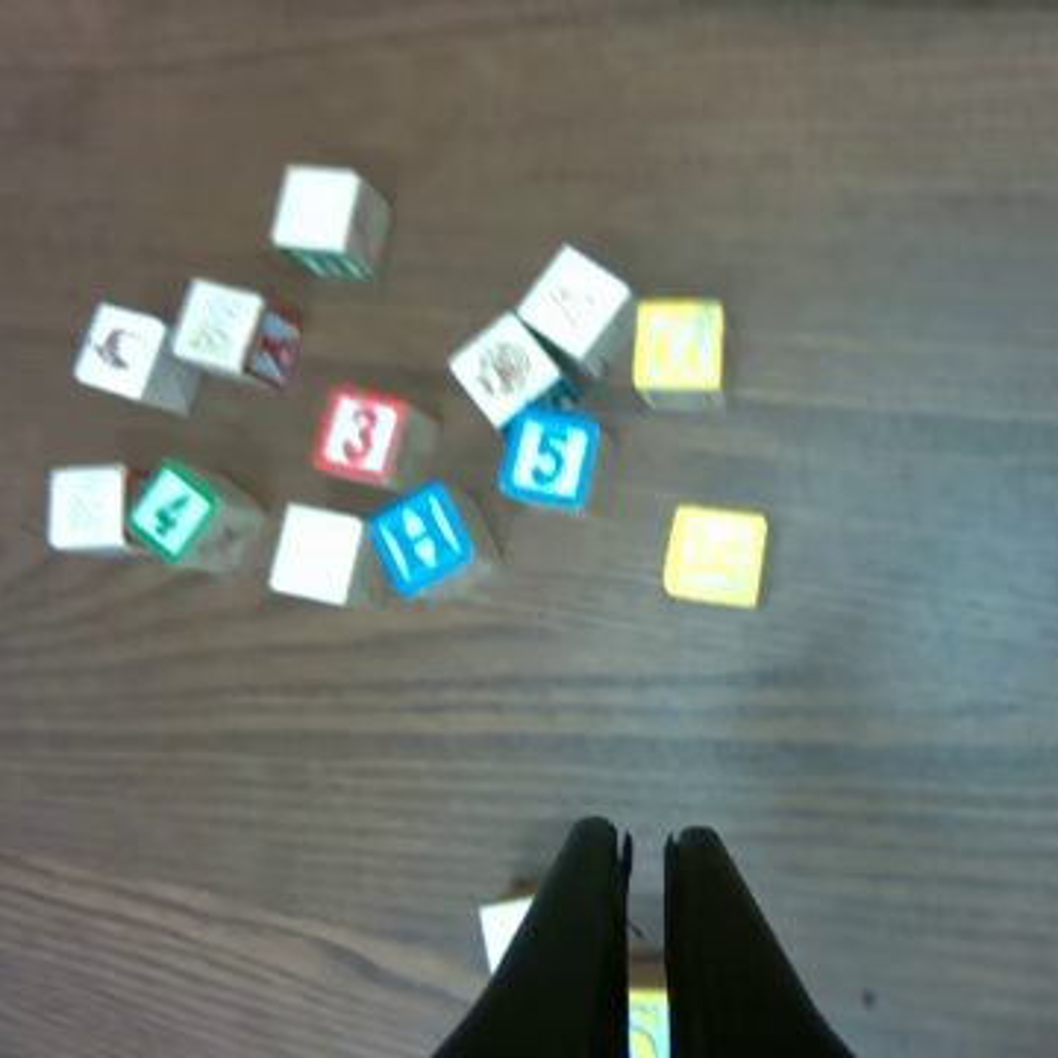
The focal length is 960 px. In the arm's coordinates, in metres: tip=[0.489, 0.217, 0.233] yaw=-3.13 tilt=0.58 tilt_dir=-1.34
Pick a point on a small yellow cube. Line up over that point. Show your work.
Small yellow cube: at (715, 553)
Where the gripper would land: (769, 718)
Gap right in the image ≈ -0.016 m
Gap up in the image ≈ 0.054 m
Image right, in the arm's axes = (cos(yaw), sin(yaw)) = (cos(-3.13), sin(-3.13)) = (-1.000, -0.012)
Image up, in the arm's axes = (-sin(yaw), cos(yaw)) = (0.012, -1.000)
Move = gap right × image right + gap up × image up = -0.016 × (-1.000, -0.012) + 0.054 × (0.012, -1.000) = (0.017, -0.054) m
New position = tip + move = (0.489, 0.217) + (0.017, -0.054) = (0.506, 0.163) m
Length of the move = √(0.017² + (-0.054)²) = 0.057 m
Already lined up (within 0.02 m)? 0.057 ≥ 0.02, so no
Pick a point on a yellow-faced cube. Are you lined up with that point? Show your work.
Yellow-faced cube: at (683, 324)
Where the gripper would land: (769, 718)
Gap right in the image ≈ -0.027 m
Gap up in the image ≈ 0.133 m
Image right, in the arm's axes = (cos(yaw), sin(yaw)) = (cos(-3.13), sin(-3.13)) = (-1.000, -0.012)
Image up, in the arm's axes = (-sin(yaw), cos(yaw)) = (0.012, -1.000)
Move = gap right × image right + gap up × image up = -0.027 × (-1.000, -0.012) + 0.133 × (0.012, -1.000) = (0.029, -0.133) m
New position = tip + move = (0.489, 0.217) + (0.029, -0.133) = (0.518, 0.084) m
Length of the move = √(0.029² + (-0.133)²) = 0.136 m
Lined up (within 0.02 m)? 0.136 ≥ 0.02, so no
